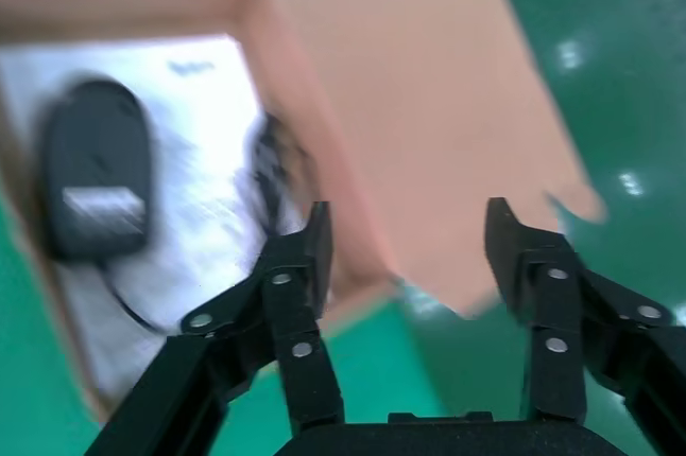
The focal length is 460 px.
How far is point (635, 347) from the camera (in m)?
0.10
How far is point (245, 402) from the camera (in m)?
0.29
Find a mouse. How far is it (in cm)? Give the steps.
Position in the image: (100, 181)
Edges: (93, 80), (93, 263)
Size in pixels = 263 - 80 = 183 px
True size ≈ 11.3 cm
Depth = focal length · true size / size in pixels = 460 · 11.3 / 183 = 28.4 cm
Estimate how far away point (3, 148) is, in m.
0.26
